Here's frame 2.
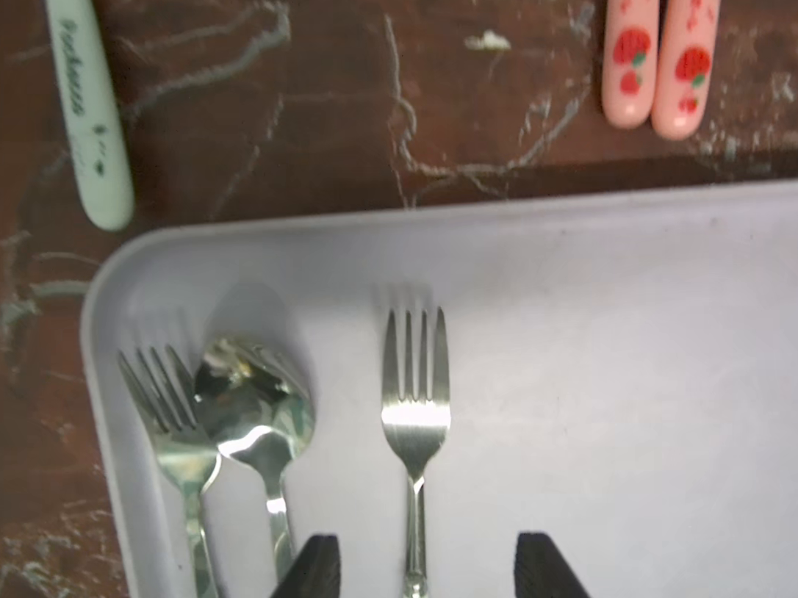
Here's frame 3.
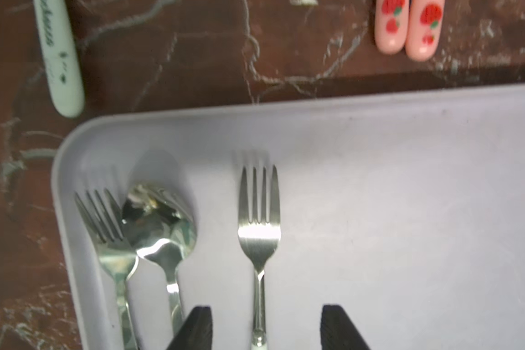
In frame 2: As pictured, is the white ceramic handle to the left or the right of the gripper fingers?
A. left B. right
A
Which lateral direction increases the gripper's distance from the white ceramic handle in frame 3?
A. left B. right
B
